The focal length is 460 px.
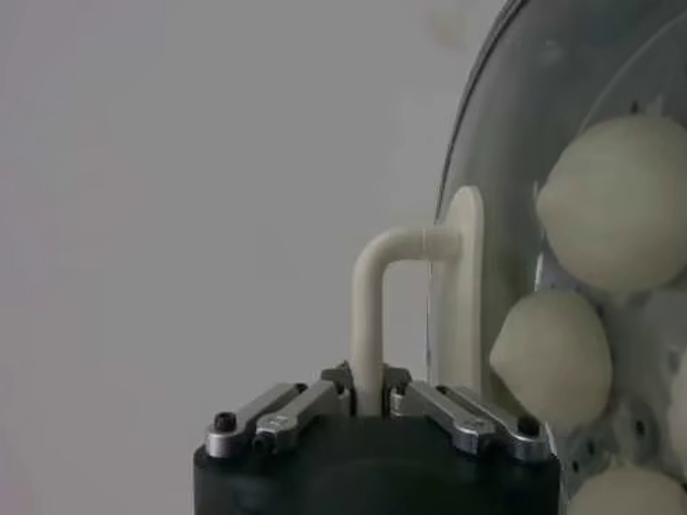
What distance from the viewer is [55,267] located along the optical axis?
0.50 meters

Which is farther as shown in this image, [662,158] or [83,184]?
[83,184]

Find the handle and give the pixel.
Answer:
(372, 286)

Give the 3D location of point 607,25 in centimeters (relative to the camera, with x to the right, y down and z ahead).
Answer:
(11.4, -9.9, 19.5)

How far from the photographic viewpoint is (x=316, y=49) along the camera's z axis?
532 millimetres

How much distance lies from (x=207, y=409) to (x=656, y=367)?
42.8cm

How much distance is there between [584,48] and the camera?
20.7cm

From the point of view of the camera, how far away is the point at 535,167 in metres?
0.27

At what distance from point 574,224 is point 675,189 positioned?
3.8cm

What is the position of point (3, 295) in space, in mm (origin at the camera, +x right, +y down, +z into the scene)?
(-369, 42, 497)

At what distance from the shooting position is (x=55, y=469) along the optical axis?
0.48 m

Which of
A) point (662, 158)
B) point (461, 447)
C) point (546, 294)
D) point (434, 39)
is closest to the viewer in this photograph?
point (461, 447)

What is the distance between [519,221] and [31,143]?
0.52m

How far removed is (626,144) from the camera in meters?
0.18

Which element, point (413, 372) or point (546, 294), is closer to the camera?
point (546, 294)

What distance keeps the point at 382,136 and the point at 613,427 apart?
15.09 inches

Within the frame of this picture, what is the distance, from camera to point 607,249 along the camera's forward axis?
18.8 centimetres

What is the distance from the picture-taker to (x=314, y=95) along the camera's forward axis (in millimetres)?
530
